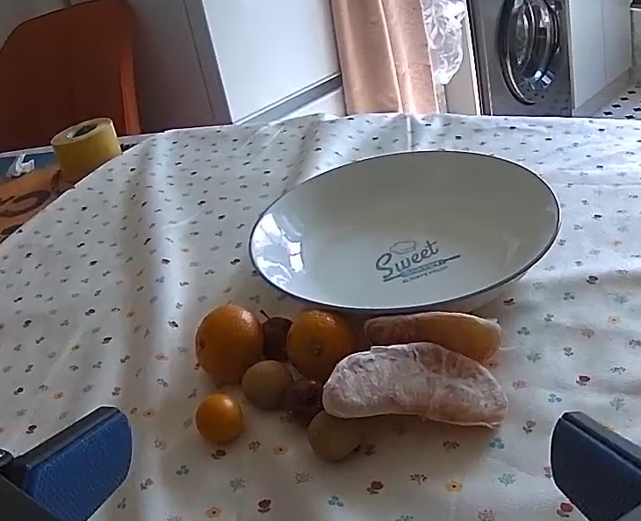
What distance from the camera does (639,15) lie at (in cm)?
250.2

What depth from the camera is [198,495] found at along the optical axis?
0.31m

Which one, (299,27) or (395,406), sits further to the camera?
(299,27)

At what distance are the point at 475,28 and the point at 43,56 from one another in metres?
1.15

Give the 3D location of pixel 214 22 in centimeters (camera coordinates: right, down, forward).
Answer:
(-20.2, -44.9, 117.4)

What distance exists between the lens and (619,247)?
41.3 centimetres

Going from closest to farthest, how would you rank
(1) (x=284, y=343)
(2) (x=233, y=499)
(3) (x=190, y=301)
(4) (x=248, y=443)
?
(2) (x=233, y=499) → (4) (x=248, y=443) → (1) (x=284, y=343) → (3) (x=190, y=301)

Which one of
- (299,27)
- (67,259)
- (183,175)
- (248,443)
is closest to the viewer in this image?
(248,443)

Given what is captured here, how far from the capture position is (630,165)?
1.677ft

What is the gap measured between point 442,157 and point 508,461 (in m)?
0.28

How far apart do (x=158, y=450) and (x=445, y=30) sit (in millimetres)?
1502

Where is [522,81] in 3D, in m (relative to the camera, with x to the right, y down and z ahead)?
(0.636, -0.568, 1.955)

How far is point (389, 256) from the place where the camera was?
0.45 m

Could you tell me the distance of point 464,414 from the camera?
11.92 inches

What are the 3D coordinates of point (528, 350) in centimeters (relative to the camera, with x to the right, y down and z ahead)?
(11.6, 5.0, 35.3)

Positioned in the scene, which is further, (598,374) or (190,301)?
(190,301)

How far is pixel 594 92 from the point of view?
7.824 ft

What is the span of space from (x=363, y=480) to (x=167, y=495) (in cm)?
9.9

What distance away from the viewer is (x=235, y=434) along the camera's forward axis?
334 mm

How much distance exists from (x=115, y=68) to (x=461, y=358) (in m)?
1.12

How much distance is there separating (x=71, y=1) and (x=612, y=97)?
214.4 centimetres

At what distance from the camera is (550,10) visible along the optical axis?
6.540ft

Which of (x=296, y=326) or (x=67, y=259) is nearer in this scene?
(x=296, y=326)
